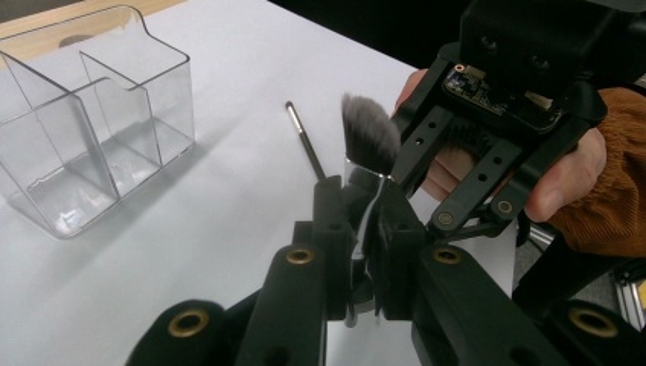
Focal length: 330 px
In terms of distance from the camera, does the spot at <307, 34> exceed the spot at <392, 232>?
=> yep
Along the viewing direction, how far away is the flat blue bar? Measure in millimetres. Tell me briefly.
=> I'd need a view that shows the flat blue bar, and this one doesn't.
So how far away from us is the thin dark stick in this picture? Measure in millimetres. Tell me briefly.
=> Close to 328mm.
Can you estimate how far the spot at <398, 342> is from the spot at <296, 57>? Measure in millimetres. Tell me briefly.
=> 353mm or so.
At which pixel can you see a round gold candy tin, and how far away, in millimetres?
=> This photo doesn't show any round gold candy tin.
